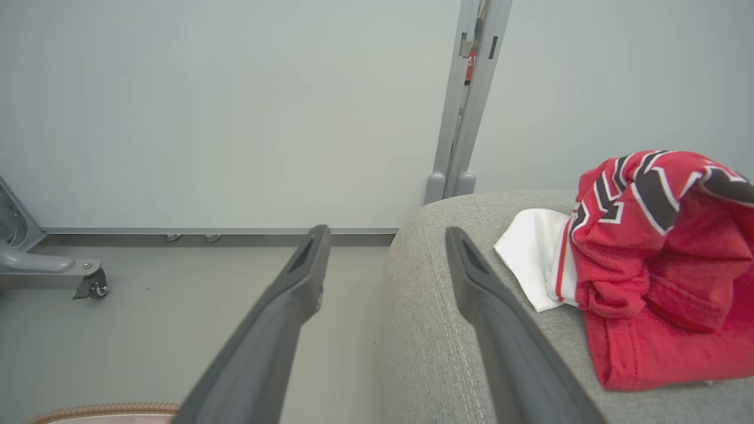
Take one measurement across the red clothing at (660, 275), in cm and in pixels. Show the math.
Actual size: about 14.3 cm
Opposite edges: (660, 151), (660, 385)
Size in pixels = 385 - 151 = 234 px
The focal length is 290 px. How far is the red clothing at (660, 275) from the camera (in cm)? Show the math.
Distance from the camera = focal length * actual size / size in pixels = 290 * 14.3 / 234 = 17.7 cm
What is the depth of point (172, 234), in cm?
80.6
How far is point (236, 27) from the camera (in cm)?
47.1
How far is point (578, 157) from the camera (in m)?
0.642
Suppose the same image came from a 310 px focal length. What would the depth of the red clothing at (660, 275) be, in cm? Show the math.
Distance from the camera = focal length * actual size / size in pixels = 310 * 14.3 / 234 = 18.9 cm
